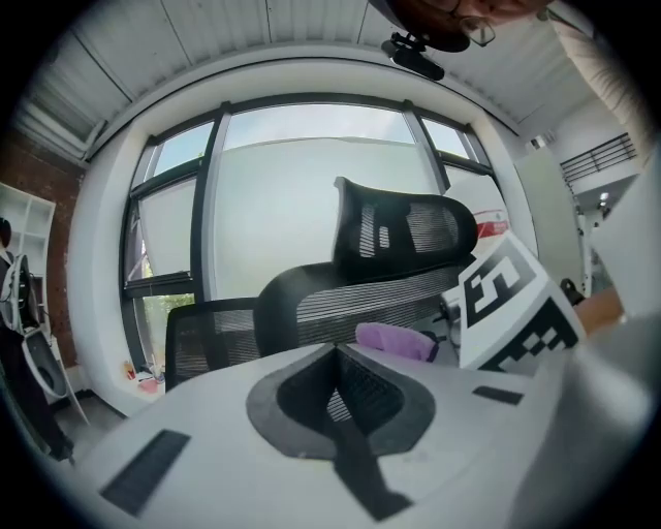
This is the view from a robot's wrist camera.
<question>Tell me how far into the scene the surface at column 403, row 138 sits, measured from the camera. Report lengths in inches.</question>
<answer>41.2</answer>
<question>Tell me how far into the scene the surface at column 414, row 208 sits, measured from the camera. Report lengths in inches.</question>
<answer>11.5</answer>
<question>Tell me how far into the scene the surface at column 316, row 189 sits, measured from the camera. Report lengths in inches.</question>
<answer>36.7</answer>
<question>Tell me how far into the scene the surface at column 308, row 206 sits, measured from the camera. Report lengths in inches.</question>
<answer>36.3</answer>
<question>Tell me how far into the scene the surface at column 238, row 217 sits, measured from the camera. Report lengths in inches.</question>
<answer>34.6</answer>
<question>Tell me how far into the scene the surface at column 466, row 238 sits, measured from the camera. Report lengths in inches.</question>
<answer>10.9</answer>
